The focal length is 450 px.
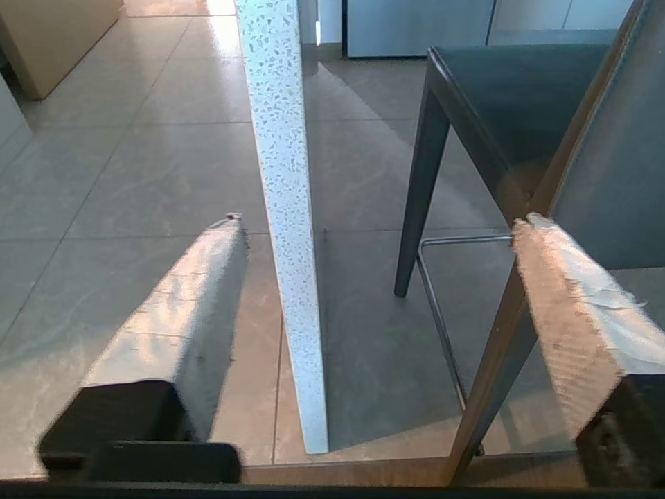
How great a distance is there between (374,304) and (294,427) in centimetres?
33.6

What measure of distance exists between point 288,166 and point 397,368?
65.3cm

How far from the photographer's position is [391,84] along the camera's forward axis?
182.1 centimetres

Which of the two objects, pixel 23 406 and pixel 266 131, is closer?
pixel 266 131

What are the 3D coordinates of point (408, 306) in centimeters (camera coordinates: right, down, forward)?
(17.6, 13.2, 102.9)

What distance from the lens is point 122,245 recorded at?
3.916ft

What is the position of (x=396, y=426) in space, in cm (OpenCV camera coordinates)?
(12.0, 33.1, 82.8)

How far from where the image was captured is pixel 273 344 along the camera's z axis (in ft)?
3.166

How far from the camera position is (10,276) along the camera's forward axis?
3.675 ft

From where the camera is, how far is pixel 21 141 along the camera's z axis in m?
1.534

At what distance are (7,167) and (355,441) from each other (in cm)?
141.4

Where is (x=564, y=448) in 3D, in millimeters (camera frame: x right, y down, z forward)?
(423, 363, 796)

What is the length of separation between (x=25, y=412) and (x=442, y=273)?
930 millimetres

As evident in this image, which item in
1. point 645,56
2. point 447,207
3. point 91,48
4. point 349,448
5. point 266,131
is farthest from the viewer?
point 91,48

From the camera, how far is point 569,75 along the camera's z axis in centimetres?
56.9

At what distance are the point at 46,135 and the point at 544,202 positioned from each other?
175.9cm

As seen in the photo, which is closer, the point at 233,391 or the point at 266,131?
the point at 266,131

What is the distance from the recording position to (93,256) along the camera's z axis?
1164mm

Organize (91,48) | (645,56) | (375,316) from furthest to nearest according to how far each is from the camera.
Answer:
(91,48)
(375,316)
(645,56)

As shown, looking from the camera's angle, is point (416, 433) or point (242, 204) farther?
point (242, 204)

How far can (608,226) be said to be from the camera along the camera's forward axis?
339 mm

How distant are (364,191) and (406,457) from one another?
0.772m

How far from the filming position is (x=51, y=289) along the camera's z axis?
108.4 cm
